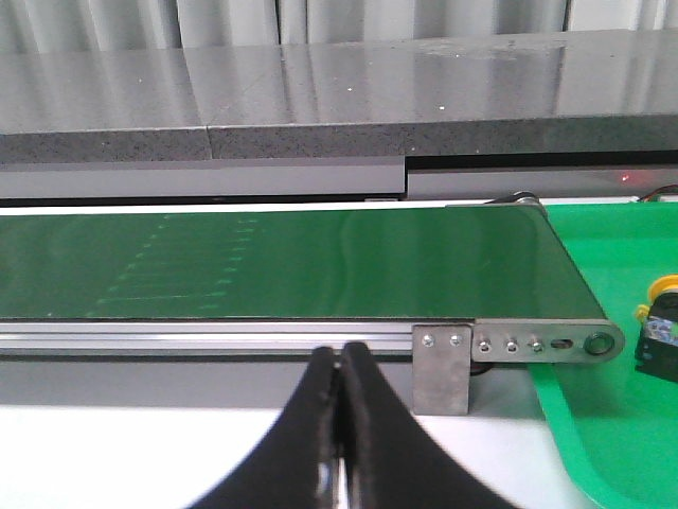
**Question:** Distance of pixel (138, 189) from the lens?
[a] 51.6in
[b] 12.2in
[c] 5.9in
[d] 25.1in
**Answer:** d

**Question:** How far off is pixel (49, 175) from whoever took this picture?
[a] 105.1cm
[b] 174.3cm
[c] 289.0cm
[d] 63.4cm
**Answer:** d

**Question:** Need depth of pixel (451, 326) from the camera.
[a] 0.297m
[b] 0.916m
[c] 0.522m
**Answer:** a

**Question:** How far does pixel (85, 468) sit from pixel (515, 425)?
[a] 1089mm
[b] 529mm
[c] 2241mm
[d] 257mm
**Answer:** d

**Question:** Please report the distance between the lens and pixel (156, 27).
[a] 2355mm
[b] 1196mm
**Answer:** b

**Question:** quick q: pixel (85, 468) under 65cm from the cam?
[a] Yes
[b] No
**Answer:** a

